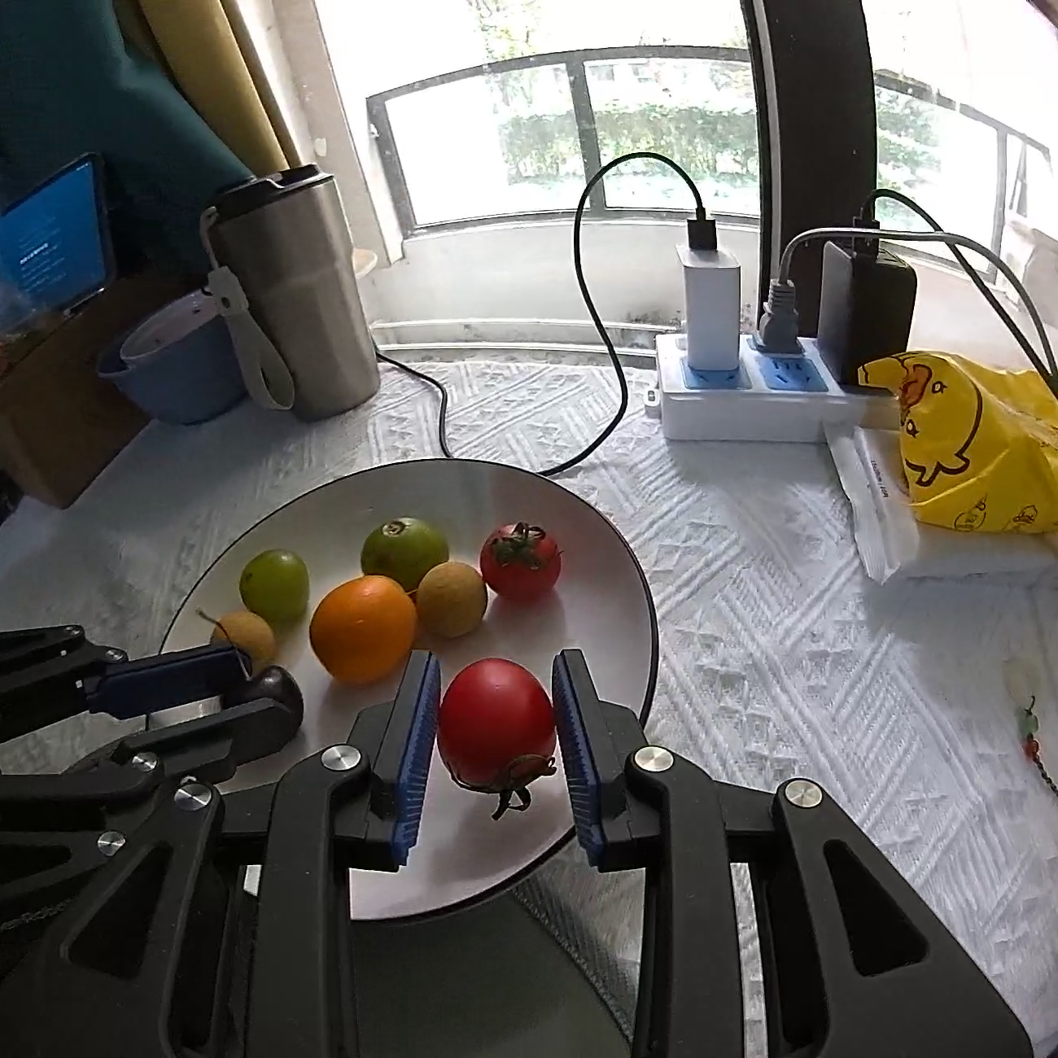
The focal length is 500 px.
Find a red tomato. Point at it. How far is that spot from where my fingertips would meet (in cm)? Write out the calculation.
Where the fingertips would meet: at (498, 670), depth ≈ 12.9 cm
Red tomato: at (522, 556), depth ≈ 16.3 cm
Ahead = object depth - fingertip depth = 16.3 - 12.9 = 3.4 cm
Right of the fingertips ≈ 0.8 cm
Down from the fingertips ≈ -2.9 cm
Straight-line distance = √(ahead² + right² + down²) = √(3.4² + 0.8² + (-2.9)²) = 4.5 cm
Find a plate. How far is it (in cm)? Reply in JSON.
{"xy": [467, 854], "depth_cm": 11.1}
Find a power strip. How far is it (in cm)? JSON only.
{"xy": [775, 398], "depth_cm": 20.6}
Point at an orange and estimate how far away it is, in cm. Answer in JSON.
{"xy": [363, 626], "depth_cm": 15.0}
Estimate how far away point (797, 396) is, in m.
0.20
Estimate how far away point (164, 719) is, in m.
0.16
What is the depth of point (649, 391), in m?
0.27
